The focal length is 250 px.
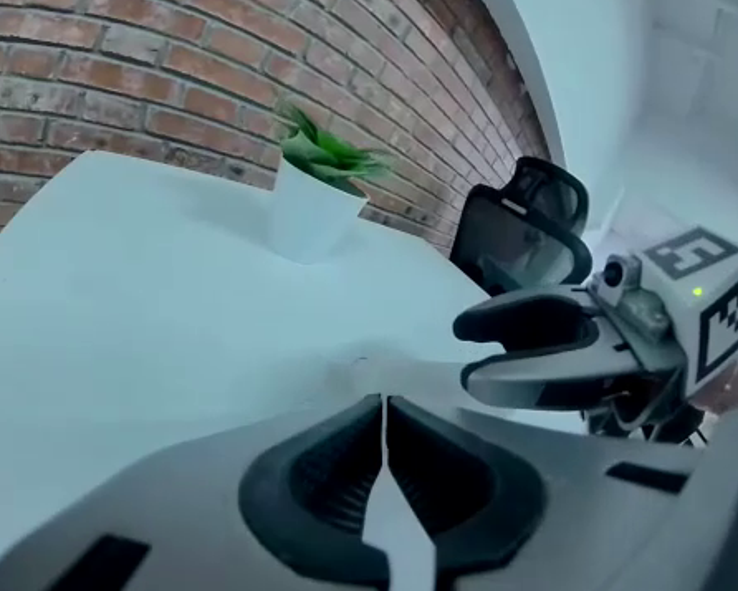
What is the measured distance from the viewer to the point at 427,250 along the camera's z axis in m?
0.664

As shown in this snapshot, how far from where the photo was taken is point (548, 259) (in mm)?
589

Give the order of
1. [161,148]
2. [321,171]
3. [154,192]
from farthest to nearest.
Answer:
[161,148] → [154,192] → [321,171]

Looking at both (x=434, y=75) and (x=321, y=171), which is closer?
(x=321, y=171)

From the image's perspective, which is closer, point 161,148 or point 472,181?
point 161,148

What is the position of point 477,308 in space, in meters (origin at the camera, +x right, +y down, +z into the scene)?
(0.085, 0.011, 0.186)

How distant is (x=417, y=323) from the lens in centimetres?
30.8

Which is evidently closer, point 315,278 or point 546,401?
point 546,401

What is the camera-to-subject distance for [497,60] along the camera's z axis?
553 millimetres

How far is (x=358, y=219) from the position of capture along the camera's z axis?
0.560 meters

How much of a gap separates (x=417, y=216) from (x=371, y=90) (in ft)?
1.597

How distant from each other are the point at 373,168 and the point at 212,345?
8.68 inches

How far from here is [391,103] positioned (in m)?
0.534

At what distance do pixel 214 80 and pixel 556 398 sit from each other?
2.053ft

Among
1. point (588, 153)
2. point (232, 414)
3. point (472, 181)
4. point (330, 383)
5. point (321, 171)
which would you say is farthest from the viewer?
point (588, 153)

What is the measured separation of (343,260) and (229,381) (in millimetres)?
235

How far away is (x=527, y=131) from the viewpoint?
0.880 metres

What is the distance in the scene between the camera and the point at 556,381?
0.332 feet

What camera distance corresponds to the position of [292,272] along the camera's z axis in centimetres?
26.2

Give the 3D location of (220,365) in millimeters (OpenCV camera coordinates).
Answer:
(-93, 45, 145)

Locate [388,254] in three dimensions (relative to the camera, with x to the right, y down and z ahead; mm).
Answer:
(36, -78, 467)

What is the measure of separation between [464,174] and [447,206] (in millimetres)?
143

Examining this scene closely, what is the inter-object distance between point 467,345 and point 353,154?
0.275m
